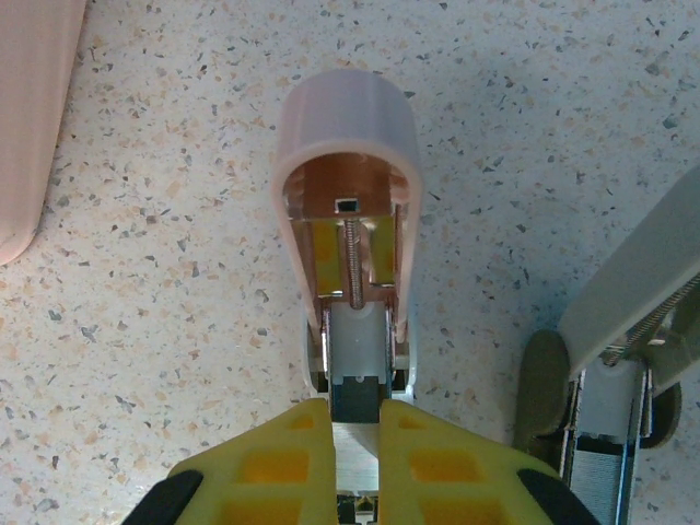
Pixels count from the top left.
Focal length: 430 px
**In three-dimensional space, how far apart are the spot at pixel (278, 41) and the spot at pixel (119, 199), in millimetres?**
about 70 millimetres

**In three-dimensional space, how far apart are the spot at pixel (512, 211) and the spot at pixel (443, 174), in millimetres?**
about 23 millimetres

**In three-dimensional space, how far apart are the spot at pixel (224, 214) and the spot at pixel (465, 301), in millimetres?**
about 75 millimetres

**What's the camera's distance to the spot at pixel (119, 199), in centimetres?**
about 13.1 centimetres

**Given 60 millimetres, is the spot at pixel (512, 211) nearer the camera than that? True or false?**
false

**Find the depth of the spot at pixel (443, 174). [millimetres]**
about 127 millimetres

